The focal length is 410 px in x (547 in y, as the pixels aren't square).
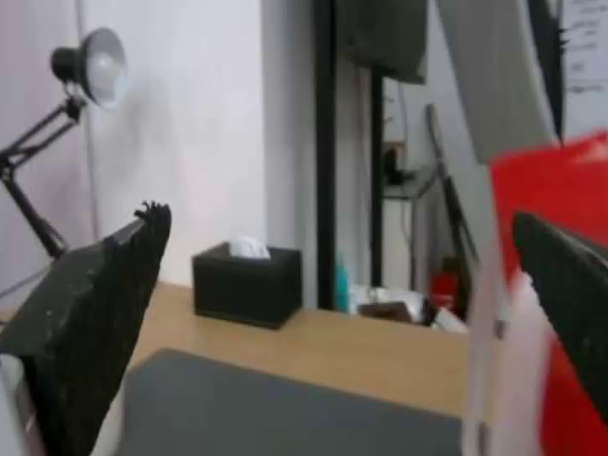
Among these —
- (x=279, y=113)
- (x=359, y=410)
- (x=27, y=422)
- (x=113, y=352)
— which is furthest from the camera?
(x=279, y=113)

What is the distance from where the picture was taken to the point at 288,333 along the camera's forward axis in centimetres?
79.2

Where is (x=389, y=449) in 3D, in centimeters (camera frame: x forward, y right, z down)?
(50.8, 10.7, 20.6)

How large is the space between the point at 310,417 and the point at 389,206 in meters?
1.379

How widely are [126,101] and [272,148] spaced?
407mm

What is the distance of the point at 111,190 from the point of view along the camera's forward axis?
3.604ft

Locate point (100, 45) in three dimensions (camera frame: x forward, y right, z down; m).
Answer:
(0.840, -0.418, -0.282)

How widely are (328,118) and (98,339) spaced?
35.15 inches

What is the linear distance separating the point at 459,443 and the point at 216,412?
326 mm

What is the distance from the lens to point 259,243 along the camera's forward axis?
86.1 cm

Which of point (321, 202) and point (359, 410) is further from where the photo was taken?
point (321, 202)

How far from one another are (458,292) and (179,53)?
2.352 meters

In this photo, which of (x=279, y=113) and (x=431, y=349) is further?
(x=279, y=113)

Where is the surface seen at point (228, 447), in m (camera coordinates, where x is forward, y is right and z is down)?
(0.520, -0.094, 0.207)

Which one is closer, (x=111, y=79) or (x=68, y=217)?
(x=111, y=79)

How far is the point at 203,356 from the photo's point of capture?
718mm

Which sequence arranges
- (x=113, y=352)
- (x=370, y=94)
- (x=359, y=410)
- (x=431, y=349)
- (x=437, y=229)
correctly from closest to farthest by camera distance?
(x=113, y=352), (x=359, y=410), (x=431, y=349), (x=370, y=94), (x=437, y=229)

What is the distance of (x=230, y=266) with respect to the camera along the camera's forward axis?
81.8cm

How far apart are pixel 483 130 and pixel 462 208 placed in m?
1.055

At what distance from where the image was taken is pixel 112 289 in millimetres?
95

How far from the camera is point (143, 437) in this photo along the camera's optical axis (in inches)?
21.24

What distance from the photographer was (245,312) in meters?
0.819

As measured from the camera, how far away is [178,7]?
0.932 metres
